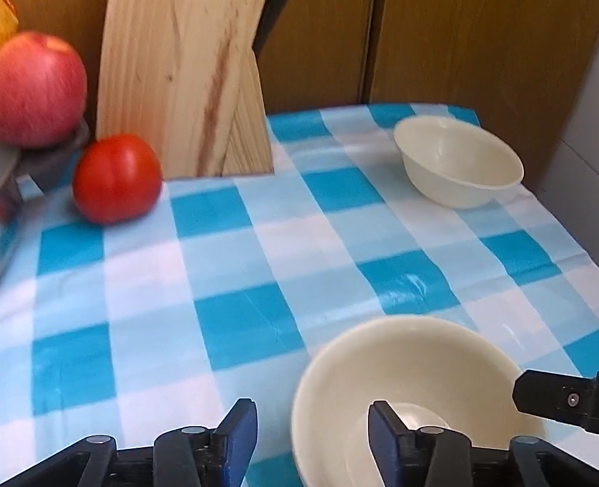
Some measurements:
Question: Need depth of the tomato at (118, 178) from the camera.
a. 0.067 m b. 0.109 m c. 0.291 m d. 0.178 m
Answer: c.

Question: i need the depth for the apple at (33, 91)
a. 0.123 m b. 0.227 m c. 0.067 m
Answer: b.

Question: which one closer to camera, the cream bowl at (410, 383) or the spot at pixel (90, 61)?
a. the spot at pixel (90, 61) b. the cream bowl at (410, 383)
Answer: b.

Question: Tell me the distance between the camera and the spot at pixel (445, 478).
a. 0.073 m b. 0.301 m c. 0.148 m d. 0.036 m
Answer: a.

